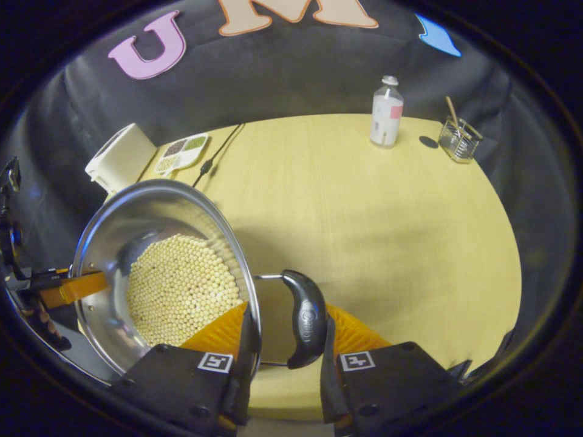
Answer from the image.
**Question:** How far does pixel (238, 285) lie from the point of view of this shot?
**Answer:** That's 17.8 cm.

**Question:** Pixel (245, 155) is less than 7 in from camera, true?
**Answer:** no

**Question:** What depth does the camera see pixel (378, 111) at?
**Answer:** Maybe 26.7 cm.

